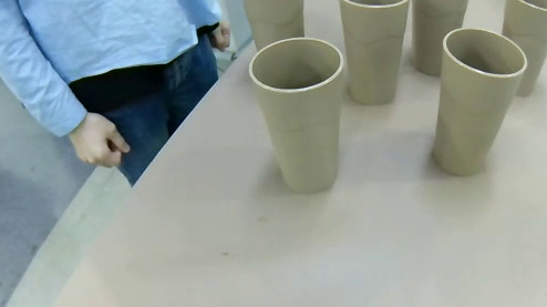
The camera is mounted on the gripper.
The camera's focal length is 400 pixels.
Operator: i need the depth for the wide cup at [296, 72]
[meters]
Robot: Somewhere near 0.411 meters.
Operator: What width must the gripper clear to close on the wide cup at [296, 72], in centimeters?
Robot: 7.4 centimeters
